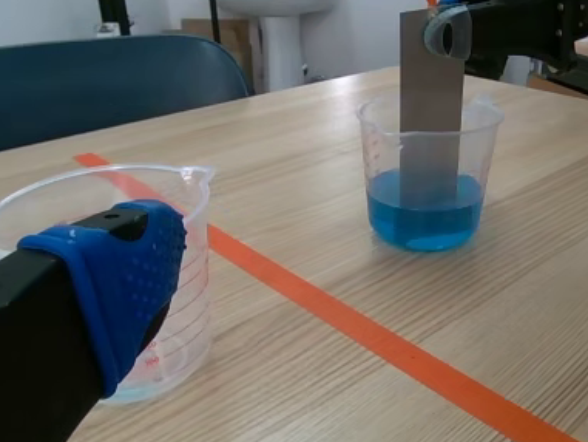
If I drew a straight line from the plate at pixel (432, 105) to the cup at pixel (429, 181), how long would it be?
0.046 m

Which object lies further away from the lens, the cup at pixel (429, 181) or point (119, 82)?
point (119, 82)

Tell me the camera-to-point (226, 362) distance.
0.306 m

